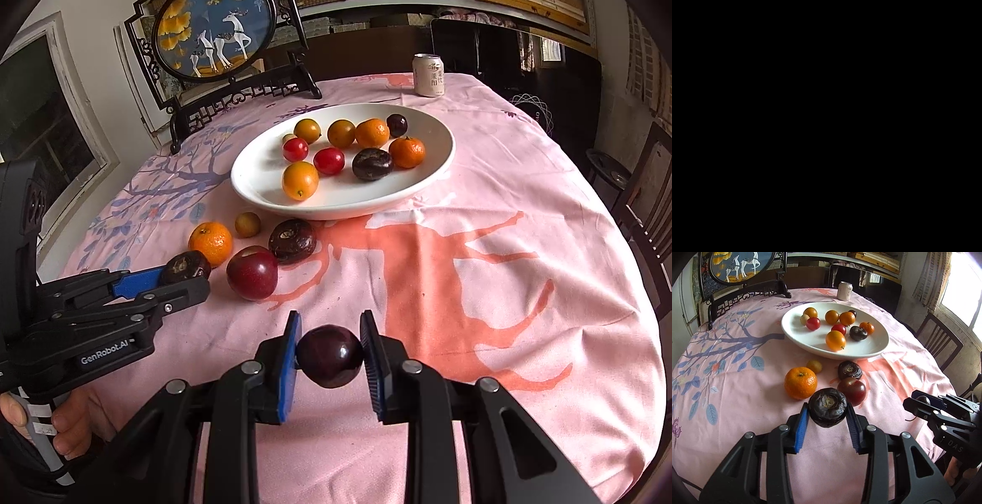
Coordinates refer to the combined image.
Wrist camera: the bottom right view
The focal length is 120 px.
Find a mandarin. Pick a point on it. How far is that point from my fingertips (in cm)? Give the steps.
Where the fingertips would meet: pixel (826, 405), depth ≈ 13.1 cm
Mandarin: pixel (801, 383), depth ≈ 14.5 cm
Ahead = object depth - fingertip depth = 14.5 - 13.1 = 1.4 cm
Right of the fingertips ≈ -3.2 cm
Down from the fingertips ≈ -2.5 cm
Straight-line distance = √(ahead² + right² + down²) = √(1.4² + (-3.2)² + (-2.5)²) = 4.3 cm
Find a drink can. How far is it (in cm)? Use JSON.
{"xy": [845, 291], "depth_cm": 43.3}
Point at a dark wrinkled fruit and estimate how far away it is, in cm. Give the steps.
Position in the image: (827, 410)
Edges: (823, 388), (833, 426)
Apparent size = √((833 - 823)² + (426 - 388)²) = 39 px
True size ≈ 3.9 cm
Depth = focal length × true size / apparent size = 120 × 3.9 / 39 = 12.0 cm
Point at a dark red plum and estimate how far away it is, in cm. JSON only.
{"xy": [852, 390], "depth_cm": 14.6}
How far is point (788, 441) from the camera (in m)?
0.07
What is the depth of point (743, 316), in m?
0.30
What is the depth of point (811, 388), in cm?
15.0
